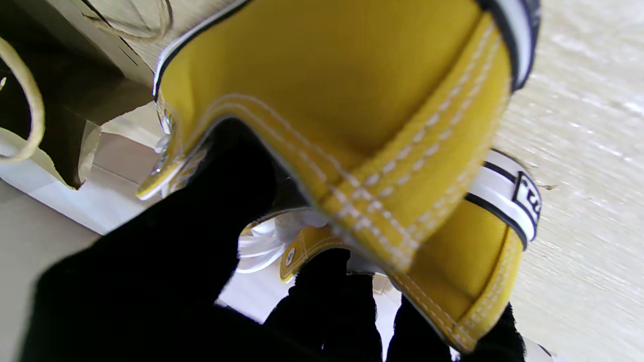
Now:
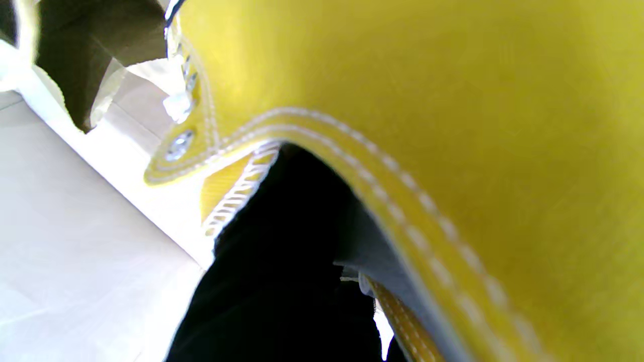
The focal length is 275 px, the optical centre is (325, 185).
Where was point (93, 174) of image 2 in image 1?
[84, 227]
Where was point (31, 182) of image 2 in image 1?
[26, 247]
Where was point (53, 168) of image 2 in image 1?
[44, 230]
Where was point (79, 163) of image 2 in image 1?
[68, 220]
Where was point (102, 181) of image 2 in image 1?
[94, 231]
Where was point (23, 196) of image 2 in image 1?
[22, 262]
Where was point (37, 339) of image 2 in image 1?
out of view
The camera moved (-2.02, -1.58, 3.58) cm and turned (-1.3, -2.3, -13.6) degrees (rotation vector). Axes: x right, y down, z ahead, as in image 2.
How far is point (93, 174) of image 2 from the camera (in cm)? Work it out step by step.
In image 1: (84, 227)
Lens distortion: small
Corrected for the turn = (84, 227) rotated by (1.3, 2.3, 13.6) degrees = (101, 165)
Disparity in y = 165 - 174 = -9 px, too small to triangulate
Depth by eye ≈ 37.3 cm
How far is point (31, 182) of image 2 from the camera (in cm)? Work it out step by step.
In image 1: (26, 247)
Lens distortion: too large to triangulate
Depth by eye ≈ 33.8 cm
